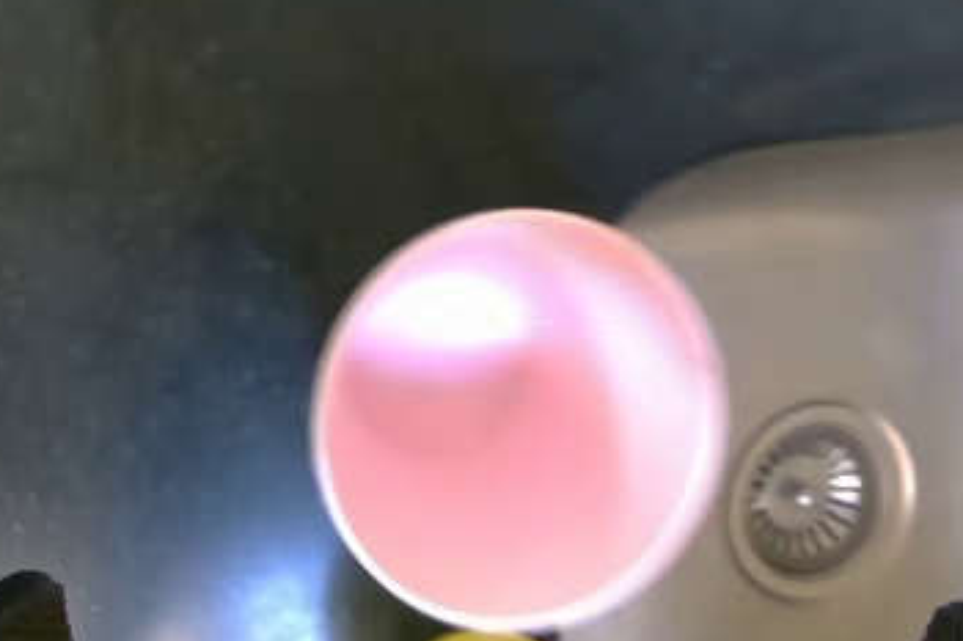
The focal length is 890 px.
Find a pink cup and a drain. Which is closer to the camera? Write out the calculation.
Pink cup: pixel (524, 394), depth: about 23.8 cm
Drain: pixel (824, 482), depth: about 27.9 cm
Comparison: 23.8 < 27.9
Answer: pink cup
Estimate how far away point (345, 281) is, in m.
0.237
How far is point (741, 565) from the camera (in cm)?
27.4
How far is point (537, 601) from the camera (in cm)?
18.0
